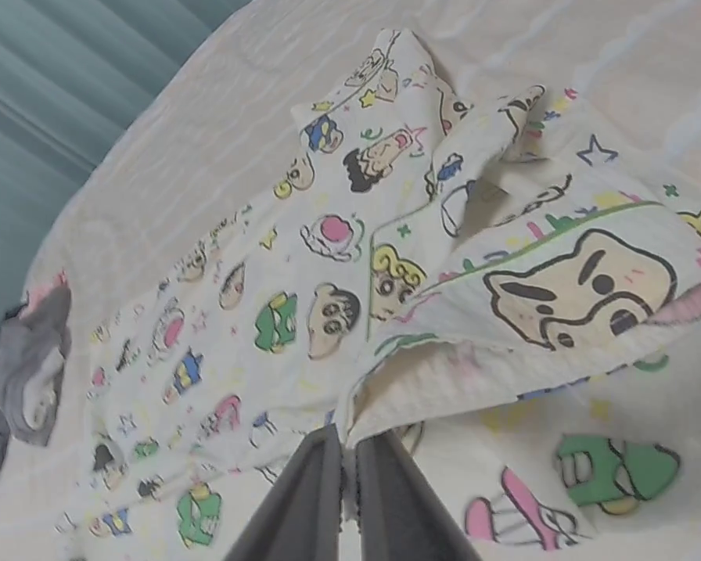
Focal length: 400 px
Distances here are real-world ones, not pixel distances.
Q1. Please give distance of point [131, 181] from point [18, 340]. Tell me briefly.
A1. Best guess: 16.3 inches.

Q2. For this photo, is point [12, 348] or point [534, 102] closer to the camera? Tell me briefly.
A2. Point [534, 102], it seems.

Q3. How far off is point [574, 28] from whoever took this picture? Tell me briefly.
A3. Roughly 9.4 inches.

Q4. How much distance lies between point [537, 157] and point [369, 217], point to point? Tell me briefly.
A4. Around 4.9 inches.

Q5. Compare the depth of point [18, 340] and point [131, 181]; which is closer to the camera? Tell me briefly.
A5. Point [18, 340], I think.

Q6. Measure point [574, 28] to point [12, 348], straight line. Tell me briefly.
A6. Around 33.9 inches, point to point.

Q7. Would you say point [369, 217] lies more than 5 inches from where the camera is?
A7. Yep.

